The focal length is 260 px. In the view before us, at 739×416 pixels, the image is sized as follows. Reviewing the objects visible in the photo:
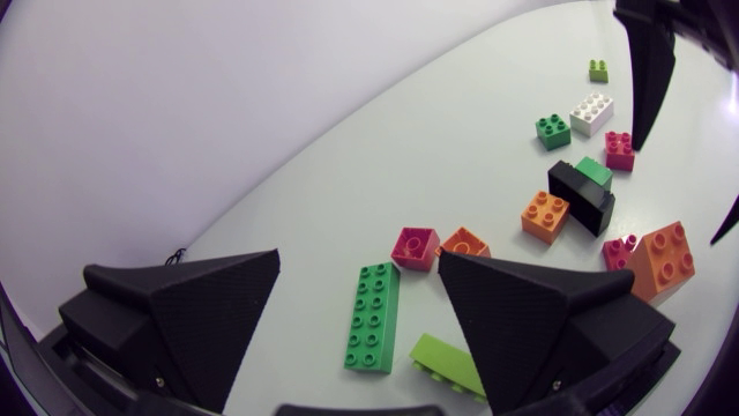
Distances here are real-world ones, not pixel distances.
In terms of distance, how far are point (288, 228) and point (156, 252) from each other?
57.9 cm

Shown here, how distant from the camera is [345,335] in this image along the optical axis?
0.680ft

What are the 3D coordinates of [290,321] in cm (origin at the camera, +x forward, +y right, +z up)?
(25.2, -7.2, -14.5)

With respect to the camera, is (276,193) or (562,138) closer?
(562,138)

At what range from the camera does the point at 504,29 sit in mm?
522

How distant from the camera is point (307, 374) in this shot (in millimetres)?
192

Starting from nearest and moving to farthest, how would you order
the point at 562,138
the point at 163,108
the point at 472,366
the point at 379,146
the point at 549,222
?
the point at 472,366, the point at 549,222, the point at 562,138, the point at 379,146, the point at 163,108

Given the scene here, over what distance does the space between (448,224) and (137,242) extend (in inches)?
33.19

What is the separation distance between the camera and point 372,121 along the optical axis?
0.50 m

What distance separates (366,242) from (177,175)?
54.4cm

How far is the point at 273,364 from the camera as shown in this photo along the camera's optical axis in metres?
0.22

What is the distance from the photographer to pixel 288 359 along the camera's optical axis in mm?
214

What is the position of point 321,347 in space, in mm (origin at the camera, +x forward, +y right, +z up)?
(210, -33, -147)

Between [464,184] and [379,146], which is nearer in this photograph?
[464,184]

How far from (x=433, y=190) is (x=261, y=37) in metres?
0.48

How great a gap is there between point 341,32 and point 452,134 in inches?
14.83

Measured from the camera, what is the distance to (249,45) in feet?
1.56

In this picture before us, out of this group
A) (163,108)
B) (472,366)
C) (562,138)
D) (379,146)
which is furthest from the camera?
(163,108)

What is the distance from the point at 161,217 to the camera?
0.58 meters

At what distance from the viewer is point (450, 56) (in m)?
0.55

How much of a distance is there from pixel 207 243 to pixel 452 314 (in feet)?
1.90

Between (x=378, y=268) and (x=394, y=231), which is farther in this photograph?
(x=394, y=231)

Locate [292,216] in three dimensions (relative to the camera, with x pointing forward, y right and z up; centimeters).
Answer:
(40.8, -10.3, -4.5)
